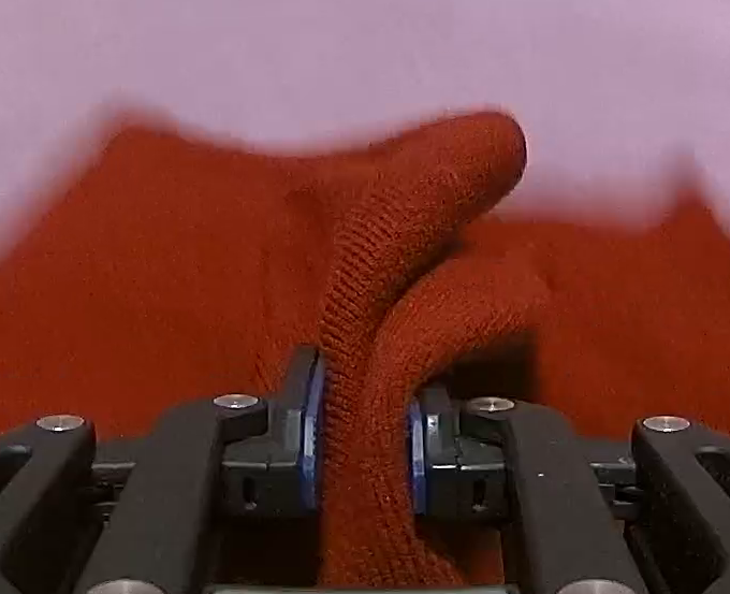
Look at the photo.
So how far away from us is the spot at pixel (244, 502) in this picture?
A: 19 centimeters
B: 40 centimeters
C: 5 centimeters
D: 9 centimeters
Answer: D
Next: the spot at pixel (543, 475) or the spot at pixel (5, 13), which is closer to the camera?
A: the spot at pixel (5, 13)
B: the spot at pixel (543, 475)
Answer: B
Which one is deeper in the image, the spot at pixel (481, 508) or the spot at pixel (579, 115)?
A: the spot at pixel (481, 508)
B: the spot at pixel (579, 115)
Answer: B
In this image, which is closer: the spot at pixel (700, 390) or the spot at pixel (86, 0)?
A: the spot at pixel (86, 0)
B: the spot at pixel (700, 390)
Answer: B
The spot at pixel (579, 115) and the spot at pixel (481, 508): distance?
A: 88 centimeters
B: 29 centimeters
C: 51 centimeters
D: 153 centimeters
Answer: B
